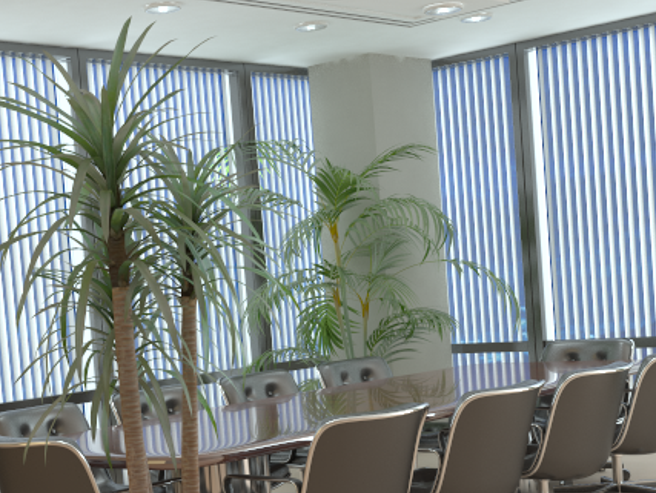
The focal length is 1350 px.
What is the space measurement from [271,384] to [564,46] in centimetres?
386

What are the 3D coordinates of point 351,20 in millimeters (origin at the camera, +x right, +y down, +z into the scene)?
(137, -1439, 8946)

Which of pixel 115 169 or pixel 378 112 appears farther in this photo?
pixel 378 112

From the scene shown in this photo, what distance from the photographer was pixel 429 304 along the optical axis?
423 inches

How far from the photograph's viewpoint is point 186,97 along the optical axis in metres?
9.93

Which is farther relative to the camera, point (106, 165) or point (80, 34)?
point (80, 34)

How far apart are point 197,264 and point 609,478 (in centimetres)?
492

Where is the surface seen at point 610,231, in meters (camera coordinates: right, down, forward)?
(2.07, -0.10, 10.22)

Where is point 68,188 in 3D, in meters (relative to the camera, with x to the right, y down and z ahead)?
(-1.74, -0.39, 9.04)

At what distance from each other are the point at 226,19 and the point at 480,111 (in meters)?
3.03

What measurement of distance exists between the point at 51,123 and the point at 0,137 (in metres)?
5.67

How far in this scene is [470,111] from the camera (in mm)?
11010

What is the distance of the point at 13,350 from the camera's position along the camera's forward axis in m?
8.51

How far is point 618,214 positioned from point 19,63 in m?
4.46

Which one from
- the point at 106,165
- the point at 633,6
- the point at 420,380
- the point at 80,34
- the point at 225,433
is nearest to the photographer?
the point at 106,165

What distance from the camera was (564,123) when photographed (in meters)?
10.4

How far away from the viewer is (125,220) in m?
3.26

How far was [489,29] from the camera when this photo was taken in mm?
9892

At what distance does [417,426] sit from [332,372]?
3.08 metres

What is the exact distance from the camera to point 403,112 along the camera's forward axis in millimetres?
10656

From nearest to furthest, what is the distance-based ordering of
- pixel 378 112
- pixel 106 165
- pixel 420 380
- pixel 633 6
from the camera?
pixel 106 165, pixel 420 380, pixel 633 6, pixel 378 112

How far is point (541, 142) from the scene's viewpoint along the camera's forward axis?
1062cm

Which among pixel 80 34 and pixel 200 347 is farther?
pixel 200 347
